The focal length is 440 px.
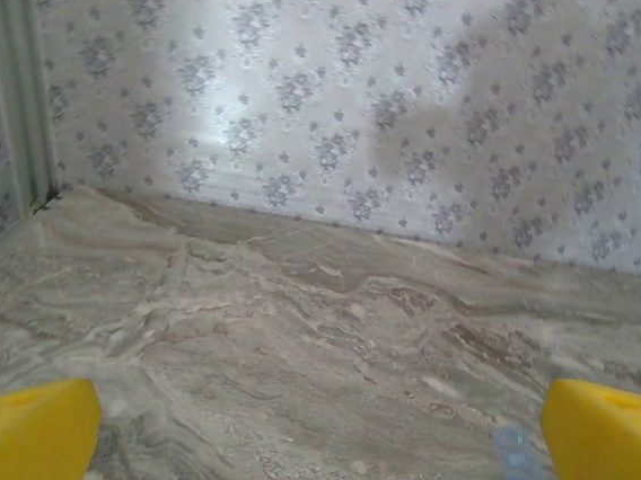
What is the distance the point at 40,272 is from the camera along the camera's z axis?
1.377 feet

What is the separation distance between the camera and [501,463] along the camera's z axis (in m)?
0.334

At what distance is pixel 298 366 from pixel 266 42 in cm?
35.8

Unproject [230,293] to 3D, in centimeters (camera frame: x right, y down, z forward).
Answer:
(-9.0, 5.4, 44.5)

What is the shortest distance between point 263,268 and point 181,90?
23.9 centimetres

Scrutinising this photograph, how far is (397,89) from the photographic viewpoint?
1.723 feet

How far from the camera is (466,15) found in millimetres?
484

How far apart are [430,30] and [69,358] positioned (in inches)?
18.97

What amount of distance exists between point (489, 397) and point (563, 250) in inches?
13.27

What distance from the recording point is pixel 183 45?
503 mm

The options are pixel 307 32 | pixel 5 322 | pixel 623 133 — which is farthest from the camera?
pixel 623 133

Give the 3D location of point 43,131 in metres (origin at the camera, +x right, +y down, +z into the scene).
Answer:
(-0.348, -0.137, 0.545)

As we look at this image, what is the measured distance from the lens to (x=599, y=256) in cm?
63.6

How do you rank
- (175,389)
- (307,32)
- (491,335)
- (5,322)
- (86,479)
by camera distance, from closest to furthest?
(86,479), (175,389), (5,322), (491,335), (307,32)

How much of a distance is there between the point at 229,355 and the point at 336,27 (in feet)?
1.207

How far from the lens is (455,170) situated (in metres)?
0.574

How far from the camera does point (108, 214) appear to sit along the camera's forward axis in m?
0.528

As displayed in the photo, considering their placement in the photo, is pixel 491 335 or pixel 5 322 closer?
pixel 5 322

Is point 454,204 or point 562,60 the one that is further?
point 454,204

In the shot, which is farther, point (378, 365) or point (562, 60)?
point (562, 60)

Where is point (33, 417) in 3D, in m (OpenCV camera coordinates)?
(-0.049, 0.030, 0.073)

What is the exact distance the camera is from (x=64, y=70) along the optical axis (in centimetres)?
51.7

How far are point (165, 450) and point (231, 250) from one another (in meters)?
0.250
